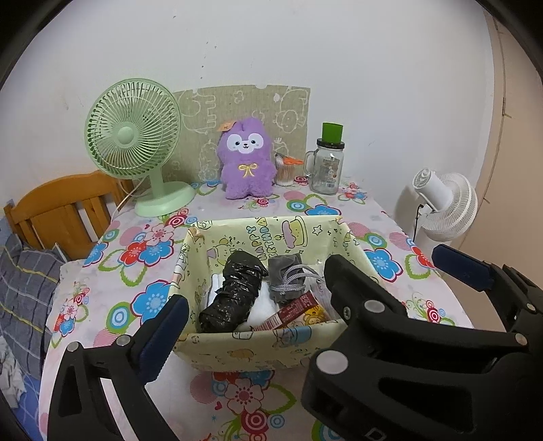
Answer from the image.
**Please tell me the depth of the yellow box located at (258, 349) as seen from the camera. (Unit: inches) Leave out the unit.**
5.5

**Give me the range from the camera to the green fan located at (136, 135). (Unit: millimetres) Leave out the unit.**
295

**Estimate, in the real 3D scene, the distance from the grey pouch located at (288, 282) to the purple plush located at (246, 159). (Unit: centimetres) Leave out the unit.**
35.3

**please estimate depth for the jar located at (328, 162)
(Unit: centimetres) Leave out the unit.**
49.0

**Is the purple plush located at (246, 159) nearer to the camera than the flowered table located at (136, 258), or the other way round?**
flowered table

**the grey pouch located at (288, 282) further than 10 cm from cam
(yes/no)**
yes

